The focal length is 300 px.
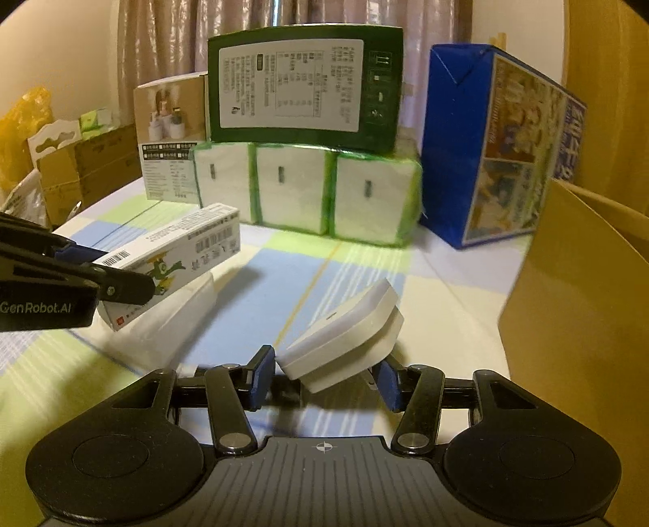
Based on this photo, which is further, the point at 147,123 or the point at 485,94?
the point at 147,123

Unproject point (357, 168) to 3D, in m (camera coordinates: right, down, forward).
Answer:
(0.032, -0.107, 0.274)

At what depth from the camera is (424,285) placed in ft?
0.872

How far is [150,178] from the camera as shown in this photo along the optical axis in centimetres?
38.7

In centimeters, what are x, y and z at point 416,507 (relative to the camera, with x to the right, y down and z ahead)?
(1.6, 3.8, 3.9)

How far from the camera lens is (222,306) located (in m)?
0.235

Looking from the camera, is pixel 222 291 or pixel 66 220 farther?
pixel 66 220

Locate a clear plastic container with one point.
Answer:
[170,323]

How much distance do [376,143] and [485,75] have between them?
5.26 inches

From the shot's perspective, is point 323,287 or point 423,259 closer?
point 323,287

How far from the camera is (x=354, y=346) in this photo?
112mm

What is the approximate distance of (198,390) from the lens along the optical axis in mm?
83

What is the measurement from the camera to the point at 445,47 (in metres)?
0.232

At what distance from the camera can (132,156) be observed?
103.1 cm

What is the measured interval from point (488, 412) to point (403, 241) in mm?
261

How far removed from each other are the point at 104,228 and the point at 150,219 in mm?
75

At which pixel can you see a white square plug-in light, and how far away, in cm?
(341, 332), 11.2 cm

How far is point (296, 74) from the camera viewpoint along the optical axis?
238 millimetres

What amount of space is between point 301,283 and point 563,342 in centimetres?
20.4
